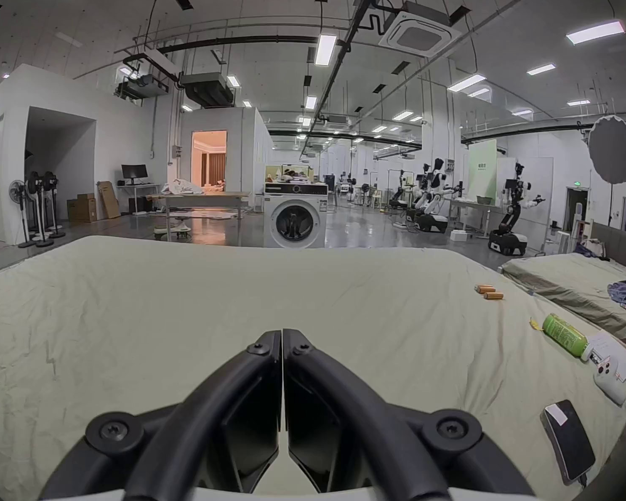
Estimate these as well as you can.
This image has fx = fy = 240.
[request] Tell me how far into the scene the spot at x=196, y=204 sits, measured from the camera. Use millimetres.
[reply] The depth of the spot at x=196, y=204 is 2026mm.
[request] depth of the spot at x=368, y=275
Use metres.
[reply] The spot at x=368, y=275 is at a depth of 0.794m.
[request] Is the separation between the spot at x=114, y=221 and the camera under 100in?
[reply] No.
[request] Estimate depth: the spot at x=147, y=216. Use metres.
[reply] From the viewpoint of this photo, the spot at x=147, y=216 is 4.820m away.
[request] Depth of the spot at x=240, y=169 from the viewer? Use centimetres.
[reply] Measured from the camera, the spot at x=240, y=169 is 654.6cm away.
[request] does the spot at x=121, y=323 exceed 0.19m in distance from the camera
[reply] Yes.
